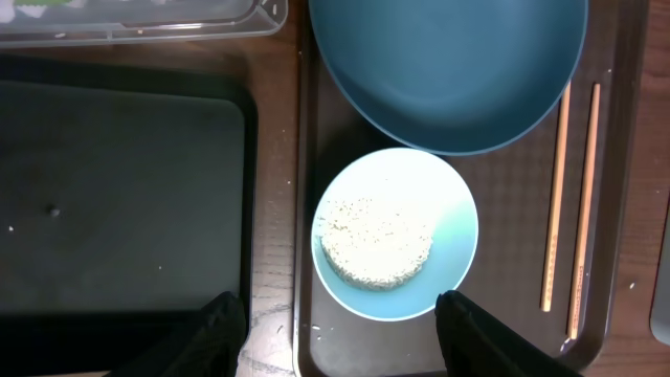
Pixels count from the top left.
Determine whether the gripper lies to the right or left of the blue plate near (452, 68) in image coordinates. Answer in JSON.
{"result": "left"}
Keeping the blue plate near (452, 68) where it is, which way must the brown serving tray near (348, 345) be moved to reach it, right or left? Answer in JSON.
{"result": "right"}
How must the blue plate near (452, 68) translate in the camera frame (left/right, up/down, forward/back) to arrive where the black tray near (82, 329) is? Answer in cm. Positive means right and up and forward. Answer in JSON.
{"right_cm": -27.3, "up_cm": -19.6, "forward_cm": -3.6}
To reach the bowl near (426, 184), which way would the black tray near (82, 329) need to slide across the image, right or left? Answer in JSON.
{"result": "right"}
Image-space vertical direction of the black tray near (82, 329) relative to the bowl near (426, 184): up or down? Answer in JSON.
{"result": "down"}
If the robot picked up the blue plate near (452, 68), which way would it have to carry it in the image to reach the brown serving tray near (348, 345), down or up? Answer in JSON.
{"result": "down"}
